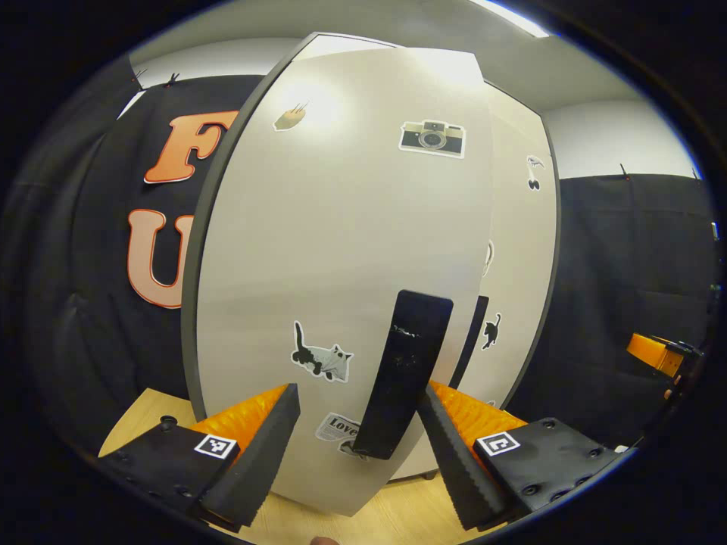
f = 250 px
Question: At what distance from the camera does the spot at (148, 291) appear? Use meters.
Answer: Roughly 0.519 meters.

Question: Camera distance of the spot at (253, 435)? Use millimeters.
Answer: Roughly 77 millimeters from the viewpoint.

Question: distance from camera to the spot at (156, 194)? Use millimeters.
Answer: It's about 483 millimeters away.

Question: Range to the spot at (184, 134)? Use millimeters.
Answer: Approximately 482 millimeters.

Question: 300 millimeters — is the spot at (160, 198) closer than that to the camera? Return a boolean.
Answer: false

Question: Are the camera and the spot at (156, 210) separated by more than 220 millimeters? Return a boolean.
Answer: true

